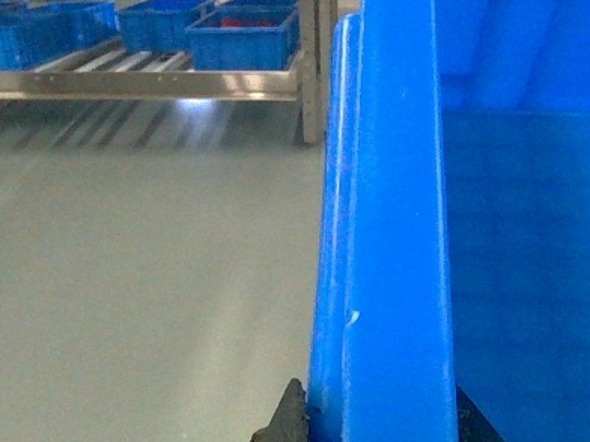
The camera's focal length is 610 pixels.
Seen from the camera, the surface at 369,41 lies at a depth of 117 mm.
Of the two, the surface at 414,328 and the surface at 512,427, the farther is the surface at 512,427.
The actual distance between the surface at 443,268 and the surface at 414,328 is close to 10 mm.
